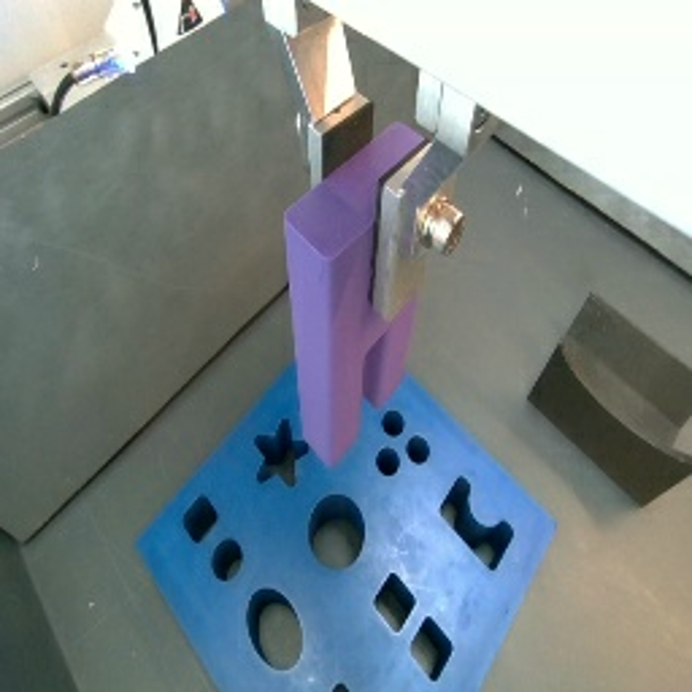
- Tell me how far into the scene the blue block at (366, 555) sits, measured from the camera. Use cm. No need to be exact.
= 32
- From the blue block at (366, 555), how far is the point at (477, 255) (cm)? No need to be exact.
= 31
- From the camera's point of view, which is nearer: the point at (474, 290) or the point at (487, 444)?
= point at (487, 444)
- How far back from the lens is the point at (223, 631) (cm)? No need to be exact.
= 30
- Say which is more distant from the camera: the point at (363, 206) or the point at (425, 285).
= point at (425, 285)
